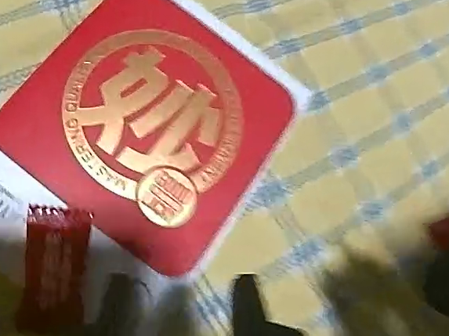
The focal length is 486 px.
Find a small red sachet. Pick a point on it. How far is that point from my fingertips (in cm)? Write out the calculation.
Where the fingertips would meet: at (178, 294), depth ≈ 13.1 cm
Small red sachet: at (53, 269), depth ≈ 17.1 cm
Forward = object depth - fingertip depth = 17.1 - 13.1 = 4.0 cm
Right of the fingertips ≈ -4.6 cm
Down from the fingertips ≈ 0.2 cm
Straight-line distance = sqrt(forward^2 + right^2 + down^2) = sqrt(4.0^2 + (-4.6)^2 + 0.2^2) = 6.1 cm
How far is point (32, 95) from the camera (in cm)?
18.6
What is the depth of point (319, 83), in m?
0.226
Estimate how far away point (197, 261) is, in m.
0.187
